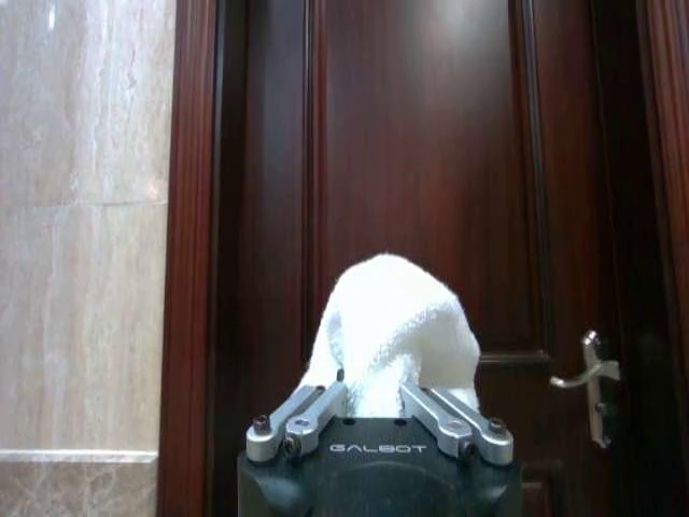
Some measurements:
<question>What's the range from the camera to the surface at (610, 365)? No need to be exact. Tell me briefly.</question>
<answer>Roughly 57 cm.</answer>
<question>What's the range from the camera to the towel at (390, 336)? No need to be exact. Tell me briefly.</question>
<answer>Roughly 18 cm.</answer>
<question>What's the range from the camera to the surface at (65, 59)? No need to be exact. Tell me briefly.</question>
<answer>Roughly 63 cm.</answer>
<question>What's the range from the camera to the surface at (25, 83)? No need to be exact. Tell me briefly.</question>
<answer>Roughly 63 cm.</answer>
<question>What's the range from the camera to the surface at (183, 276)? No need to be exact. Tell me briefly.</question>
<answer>Roughly 54 cm.</answer>
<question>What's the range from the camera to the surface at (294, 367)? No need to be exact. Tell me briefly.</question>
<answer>Roughly 64 cm.</answer>
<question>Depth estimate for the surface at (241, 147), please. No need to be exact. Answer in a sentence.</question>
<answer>It's about 65 cm away.</answer>
